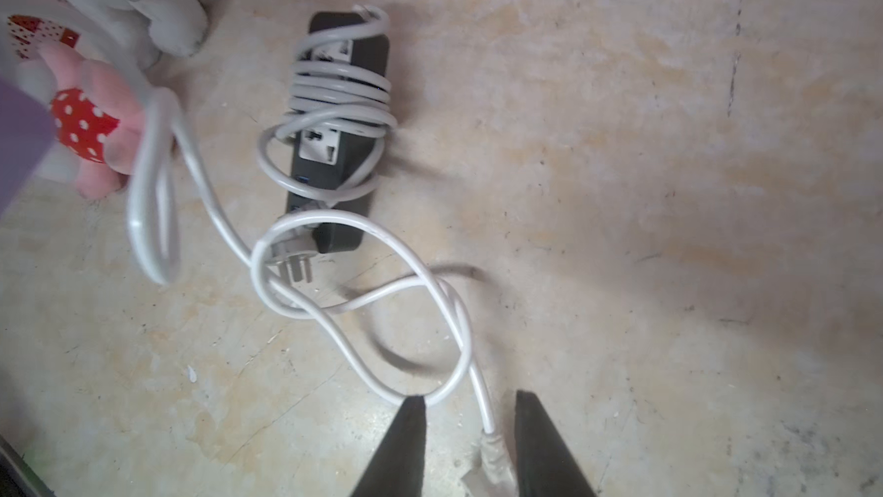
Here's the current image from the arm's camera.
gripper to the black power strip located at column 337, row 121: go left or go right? left
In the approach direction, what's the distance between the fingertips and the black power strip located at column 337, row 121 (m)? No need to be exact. 0.17
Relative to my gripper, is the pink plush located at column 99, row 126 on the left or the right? left
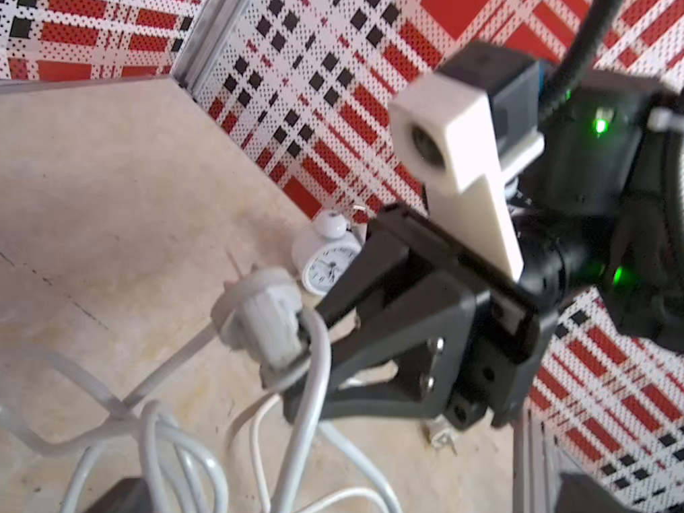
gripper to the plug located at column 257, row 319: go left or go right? left
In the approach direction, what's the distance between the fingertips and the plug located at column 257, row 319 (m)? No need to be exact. 0.07
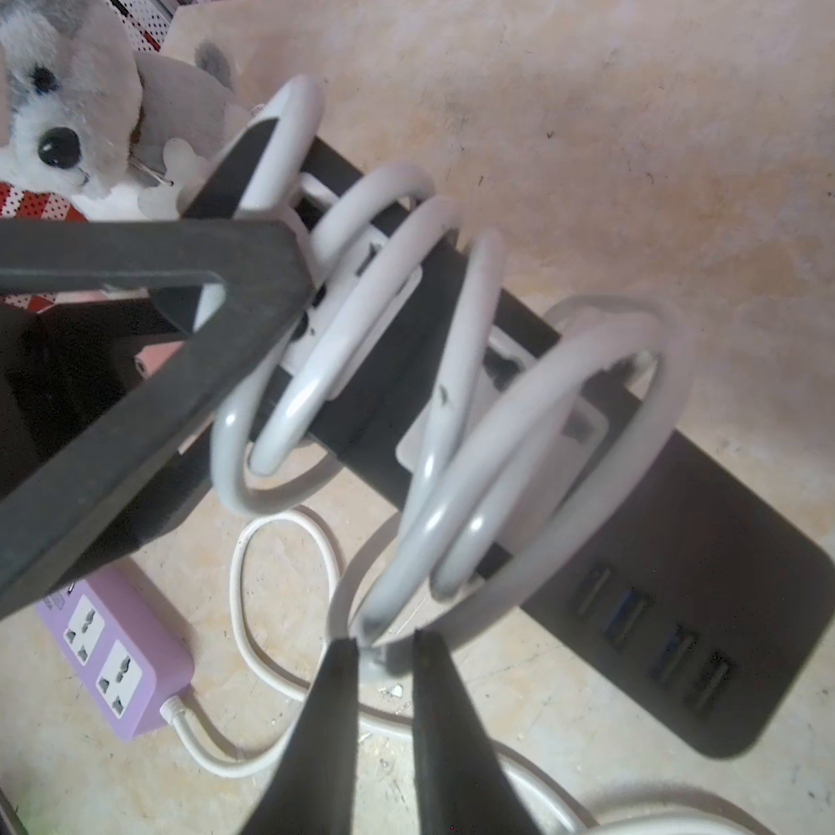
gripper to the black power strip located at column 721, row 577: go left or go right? right
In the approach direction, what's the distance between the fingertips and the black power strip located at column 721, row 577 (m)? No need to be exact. 0.01
